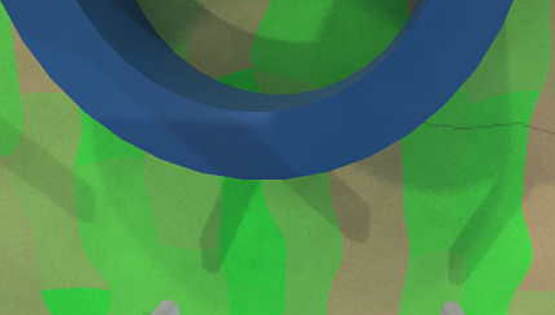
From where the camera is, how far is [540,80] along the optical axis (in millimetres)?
96

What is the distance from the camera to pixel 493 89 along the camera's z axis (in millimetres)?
99

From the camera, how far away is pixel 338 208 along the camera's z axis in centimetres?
11.7

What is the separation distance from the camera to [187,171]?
4.85 inches

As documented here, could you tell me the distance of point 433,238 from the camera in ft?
0.375

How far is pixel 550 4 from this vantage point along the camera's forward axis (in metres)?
0.091
